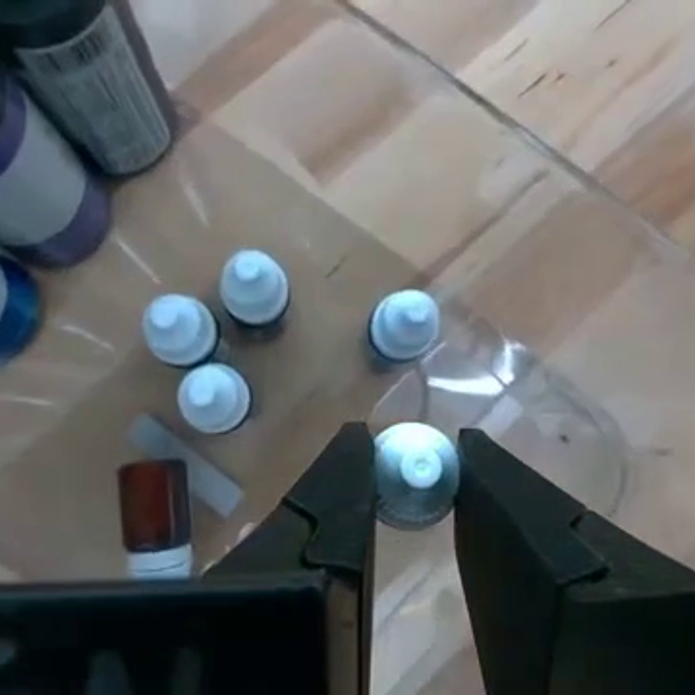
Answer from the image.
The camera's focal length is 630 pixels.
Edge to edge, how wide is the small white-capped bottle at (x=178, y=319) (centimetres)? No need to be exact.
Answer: 2
